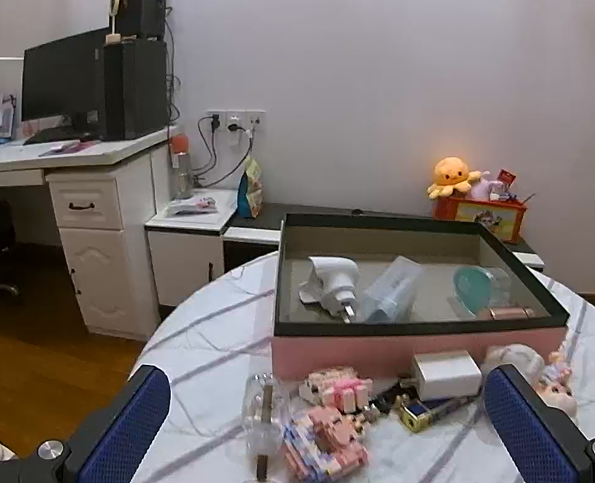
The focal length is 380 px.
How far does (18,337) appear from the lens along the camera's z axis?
4.227ft

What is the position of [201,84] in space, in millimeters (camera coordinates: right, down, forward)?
(-401, -649, 1452)

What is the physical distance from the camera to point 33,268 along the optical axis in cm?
180.8

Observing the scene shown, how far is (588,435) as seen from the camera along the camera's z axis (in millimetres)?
219

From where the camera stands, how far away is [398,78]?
135.3cm

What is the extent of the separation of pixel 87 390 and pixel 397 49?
1.69 metres

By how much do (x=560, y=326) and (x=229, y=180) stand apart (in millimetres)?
1445

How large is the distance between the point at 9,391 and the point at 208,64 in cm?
148.9

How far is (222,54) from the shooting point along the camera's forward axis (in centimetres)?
139.0

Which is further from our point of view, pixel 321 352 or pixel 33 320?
pixel 33 320

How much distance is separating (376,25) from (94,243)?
129.8 cm

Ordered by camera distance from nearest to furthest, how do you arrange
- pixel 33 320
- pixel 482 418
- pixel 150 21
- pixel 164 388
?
pixel 164 388 < pixel 482 418 < pixel 150 21 < pixel 33 320

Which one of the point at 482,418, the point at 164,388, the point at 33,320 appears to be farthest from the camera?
the point at 33,320

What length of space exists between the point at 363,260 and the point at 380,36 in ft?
3.82

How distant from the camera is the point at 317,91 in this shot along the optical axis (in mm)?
1416

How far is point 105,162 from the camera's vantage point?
3.478 ft

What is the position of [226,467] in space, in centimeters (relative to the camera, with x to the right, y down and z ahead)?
(-5.0, 15.0, 22.0)

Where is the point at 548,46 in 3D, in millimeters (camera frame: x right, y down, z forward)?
(1024, -835, 1179)

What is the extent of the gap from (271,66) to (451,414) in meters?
1.42

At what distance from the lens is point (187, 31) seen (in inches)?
53.56

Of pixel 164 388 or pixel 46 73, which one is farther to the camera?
pixel 46 73

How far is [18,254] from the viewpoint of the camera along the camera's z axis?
1.89 m

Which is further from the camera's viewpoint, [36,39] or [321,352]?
[36,39]
